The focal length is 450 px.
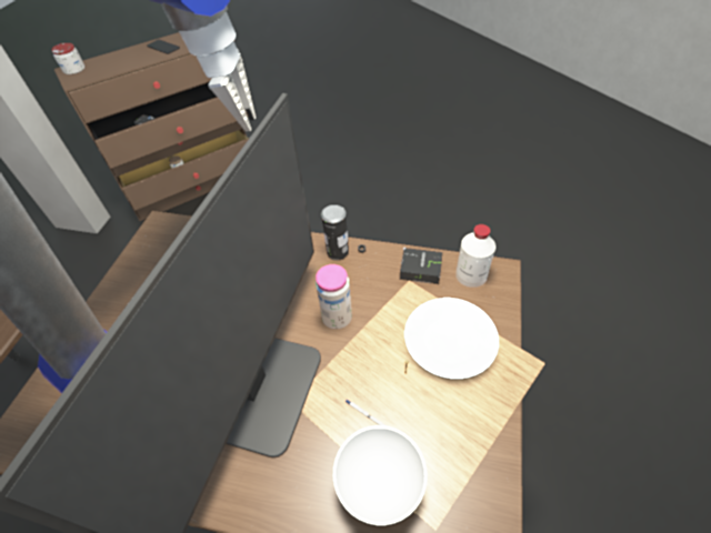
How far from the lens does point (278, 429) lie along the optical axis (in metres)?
0.801

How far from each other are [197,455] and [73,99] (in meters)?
1.808

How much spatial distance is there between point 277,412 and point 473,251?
0.493 metres

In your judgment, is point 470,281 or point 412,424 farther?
point 470,281

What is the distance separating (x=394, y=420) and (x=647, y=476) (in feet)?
3.956

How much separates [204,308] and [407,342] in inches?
17.08

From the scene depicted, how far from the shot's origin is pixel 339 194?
8.079ft

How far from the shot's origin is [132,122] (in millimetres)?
2122

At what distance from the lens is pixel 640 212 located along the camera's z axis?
2275 mm

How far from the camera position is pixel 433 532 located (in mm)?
698

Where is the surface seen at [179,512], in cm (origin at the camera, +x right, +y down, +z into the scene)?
(-24.2, 33.8, 62.1)

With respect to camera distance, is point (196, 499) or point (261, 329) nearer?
point (196, 499)

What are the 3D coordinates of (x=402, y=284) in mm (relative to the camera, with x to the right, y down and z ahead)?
(105, 41, 1006)

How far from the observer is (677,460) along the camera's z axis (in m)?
1.527

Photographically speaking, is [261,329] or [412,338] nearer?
[261,329]

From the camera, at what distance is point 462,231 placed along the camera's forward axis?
2.247 meters

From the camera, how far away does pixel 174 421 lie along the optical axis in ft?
1.855
